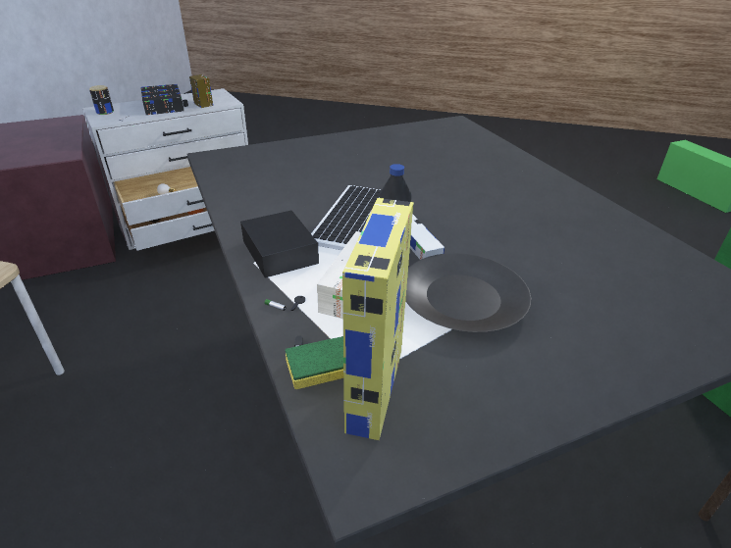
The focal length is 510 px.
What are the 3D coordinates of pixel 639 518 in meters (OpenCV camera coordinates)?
(0.769, 0.686, 1.424)

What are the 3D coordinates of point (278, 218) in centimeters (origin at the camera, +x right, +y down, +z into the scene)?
(-20.0, -12.8, 115.9)

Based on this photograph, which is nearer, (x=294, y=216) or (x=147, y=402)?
(x=294, y=216)

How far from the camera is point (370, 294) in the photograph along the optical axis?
1.932ft

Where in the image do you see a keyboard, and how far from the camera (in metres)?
[345,217], 1.247 metres

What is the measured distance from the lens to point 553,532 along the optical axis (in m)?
1.386

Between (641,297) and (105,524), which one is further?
(105,524)

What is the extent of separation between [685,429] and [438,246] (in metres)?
1.202

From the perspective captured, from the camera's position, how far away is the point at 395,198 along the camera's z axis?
104.8cm

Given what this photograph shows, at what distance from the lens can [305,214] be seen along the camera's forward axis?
1.293 m

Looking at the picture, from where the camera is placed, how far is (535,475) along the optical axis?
1525mm

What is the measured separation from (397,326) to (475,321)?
248mm

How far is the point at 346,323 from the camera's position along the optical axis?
24.54 inches

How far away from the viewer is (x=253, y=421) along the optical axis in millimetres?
1671

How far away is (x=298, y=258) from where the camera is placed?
42.36 inches

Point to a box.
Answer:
[375, 315]

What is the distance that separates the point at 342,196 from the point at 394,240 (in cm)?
72.3

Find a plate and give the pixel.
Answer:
[466, 292]

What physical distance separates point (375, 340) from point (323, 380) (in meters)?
0.232
